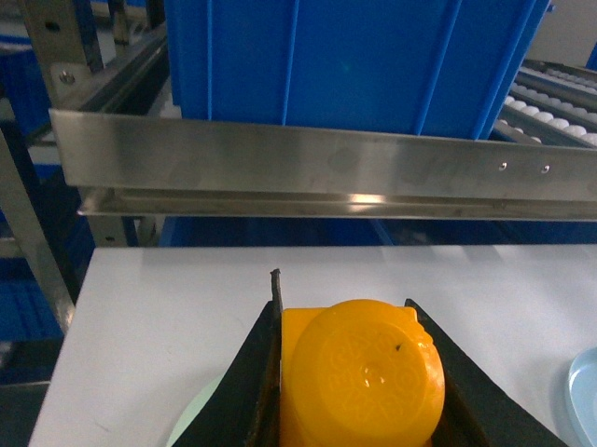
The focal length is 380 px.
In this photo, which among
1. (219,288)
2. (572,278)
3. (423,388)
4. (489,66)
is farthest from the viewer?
(572,278)

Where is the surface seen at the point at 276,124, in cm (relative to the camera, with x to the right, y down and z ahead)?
(-2.7, -9.9, 34.3)

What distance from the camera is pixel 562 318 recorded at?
0.464 m

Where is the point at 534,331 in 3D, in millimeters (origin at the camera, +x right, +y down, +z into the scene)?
(270, 118, 443)

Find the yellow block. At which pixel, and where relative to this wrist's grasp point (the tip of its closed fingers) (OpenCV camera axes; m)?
(359,377), offset (0.000, 0.002, -0.037)

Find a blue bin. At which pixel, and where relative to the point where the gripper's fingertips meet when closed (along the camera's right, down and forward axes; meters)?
(345, 60), offset (0.026, -0.171, 0.223)

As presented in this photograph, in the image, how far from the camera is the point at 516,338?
43.2 cm

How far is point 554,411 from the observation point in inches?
14.41

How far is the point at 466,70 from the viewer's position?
34.7 cm

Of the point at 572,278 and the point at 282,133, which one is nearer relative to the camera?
the point at 282,133

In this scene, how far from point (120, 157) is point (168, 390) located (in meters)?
0.211

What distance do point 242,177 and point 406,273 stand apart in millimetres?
249

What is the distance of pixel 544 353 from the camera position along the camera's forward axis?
16.52 inches

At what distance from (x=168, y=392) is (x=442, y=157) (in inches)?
13.59

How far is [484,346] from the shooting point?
0.416m

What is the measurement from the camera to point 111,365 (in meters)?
0.341

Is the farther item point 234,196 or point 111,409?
point 234,196

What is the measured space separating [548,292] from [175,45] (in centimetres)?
52.5

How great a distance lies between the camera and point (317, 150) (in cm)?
35.6
